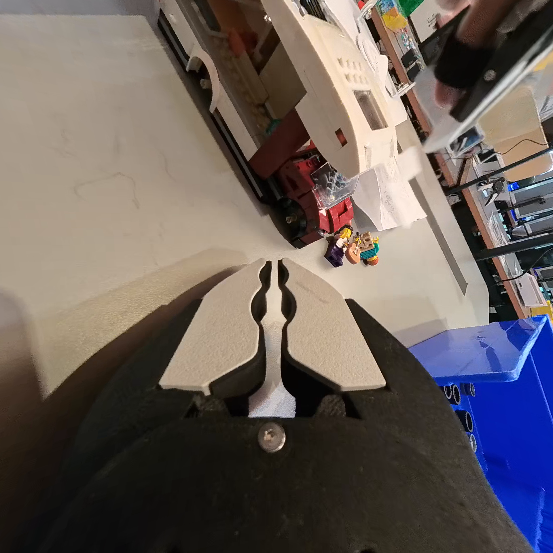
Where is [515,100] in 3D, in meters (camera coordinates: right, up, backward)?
(1.186, 0.874, -1.149)

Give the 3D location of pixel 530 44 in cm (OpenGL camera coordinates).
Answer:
(15.1, 13.8, -13.8)

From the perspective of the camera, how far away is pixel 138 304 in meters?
0.11

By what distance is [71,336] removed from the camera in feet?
0.31

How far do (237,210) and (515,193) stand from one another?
2636 mm

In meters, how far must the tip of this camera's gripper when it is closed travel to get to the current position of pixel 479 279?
0.62

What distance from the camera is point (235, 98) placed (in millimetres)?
146

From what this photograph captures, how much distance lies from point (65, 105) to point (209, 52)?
0.09 meters

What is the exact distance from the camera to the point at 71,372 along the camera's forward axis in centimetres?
9.1

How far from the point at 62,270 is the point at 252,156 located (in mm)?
122

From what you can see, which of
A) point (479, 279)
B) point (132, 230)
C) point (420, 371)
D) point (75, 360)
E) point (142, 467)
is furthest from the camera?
point (479, 279)

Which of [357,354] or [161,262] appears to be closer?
[357,354]

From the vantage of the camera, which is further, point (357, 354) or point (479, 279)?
point (479, 279)

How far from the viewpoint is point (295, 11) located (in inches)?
4.27

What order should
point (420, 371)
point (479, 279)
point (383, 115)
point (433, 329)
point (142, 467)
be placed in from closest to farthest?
point (142, 467) → point (420, 371) → point (383, 115) → point (433, 329) → point (479, 279)

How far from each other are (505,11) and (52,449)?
13.21 inches

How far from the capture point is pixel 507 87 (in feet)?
0.60

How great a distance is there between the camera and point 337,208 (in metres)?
0.17

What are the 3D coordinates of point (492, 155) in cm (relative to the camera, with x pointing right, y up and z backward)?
(150.3, 84.0, -161.4)

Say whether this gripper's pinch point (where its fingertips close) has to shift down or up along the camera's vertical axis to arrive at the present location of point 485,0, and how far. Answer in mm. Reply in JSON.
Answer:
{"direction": "up", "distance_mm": 177}

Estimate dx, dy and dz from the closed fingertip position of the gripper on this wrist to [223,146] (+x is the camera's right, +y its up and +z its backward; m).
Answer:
(-0.036, 0.084, -0.020)

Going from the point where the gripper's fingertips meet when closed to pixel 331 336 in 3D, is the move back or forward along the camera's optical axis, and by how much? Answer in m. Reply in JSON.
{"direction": "back", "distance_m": 0.066}

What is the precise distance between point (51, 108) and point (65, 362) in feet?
0.38

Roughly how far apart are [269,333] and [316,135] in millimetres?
120

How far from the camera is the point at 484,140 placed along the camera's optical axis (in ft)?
4.59

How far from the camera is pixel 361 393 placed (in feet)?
0.20

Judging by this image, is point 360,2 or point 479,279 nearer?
point 479,279
